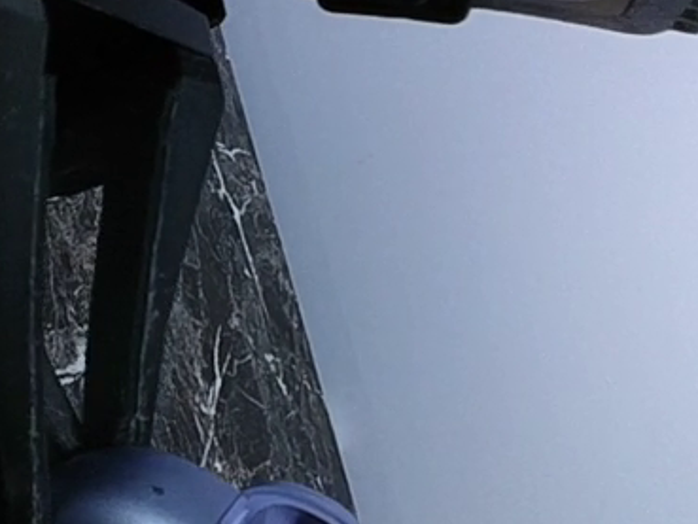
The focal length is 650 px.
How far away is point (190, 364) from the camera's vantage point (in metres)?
0.437

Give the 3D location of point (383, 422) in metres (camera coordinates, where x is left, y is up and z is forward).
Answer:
(-0.036, -0.166, 0.659)

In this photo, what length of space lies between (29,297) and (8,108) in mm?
21

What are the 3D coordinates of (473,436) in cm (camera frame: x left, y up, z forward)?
(-12.7, -17.3, 63.0)

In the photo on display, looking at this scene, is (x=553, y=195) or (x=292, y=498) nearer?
(x=292, y=498)

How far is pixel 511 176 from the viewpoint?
0.633m

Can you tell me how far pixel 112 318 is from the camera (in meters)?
0.094

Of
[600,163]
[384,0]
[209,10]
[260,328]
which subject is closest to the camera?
[384,0]

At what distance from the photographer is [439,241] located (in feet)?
2.139

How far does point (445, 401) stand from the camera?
25.26 inches

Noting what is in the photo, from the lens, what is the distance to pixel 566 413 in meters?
0.604

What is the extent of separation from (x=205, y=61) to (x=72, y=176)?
0.029 metres

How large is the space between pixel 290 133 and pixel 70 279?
401mm

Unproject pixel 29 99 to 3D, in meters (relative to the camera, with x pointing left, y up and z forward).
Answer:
(0.033, 0.017, 0.061)

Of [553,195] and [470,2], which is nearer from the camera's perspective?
[470,2]

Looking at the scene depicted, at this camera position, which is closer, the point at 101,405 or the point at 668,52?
the point at 101,405

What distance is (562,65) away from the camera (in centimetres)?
62.2

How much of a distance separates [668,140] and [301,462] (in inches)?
18.39

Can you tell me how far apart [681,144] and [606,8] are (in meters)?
0.598

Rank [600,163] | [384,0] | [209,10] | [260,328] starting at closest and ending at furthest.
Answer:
[384,0] < [209,10] < [260,328] < [600,163]

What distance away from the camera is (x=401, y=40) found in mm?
675

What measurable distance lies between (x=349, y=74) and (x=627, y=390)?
43.7cm

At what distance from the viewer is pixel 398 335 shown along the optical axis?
0.660 m
